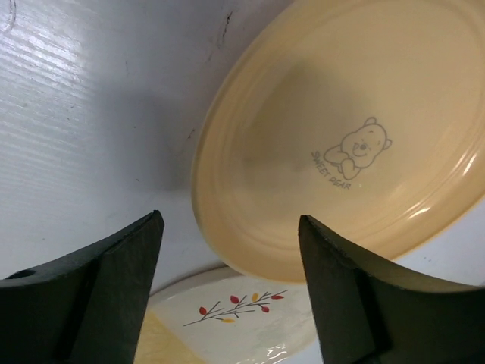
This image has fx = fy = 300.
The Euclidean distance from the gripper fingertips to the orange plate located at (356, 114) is 0.091 metres.
